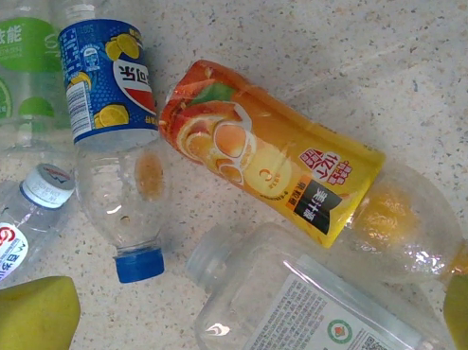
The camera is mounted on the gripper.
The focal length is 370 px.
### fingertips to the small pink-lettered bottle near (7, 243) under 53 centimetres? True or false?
True.

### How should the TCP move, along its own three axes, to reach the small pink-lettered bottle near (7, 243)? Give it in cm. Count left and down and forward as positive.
[17.4, 9.5, 13.3]

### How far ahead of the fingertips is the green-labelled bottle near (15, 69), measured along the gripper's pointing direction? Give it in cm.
18.9

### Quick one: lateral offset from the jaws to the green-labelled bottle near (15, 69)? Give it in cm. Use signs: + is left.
17.0

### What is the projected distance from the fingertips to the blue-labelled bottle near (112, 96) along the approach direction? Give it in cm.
15.9

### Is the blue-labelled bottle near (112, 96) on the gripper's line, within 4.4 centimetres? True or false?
False.

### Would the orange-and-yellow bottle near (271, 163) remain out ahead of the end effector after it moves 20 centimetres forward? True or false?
False.

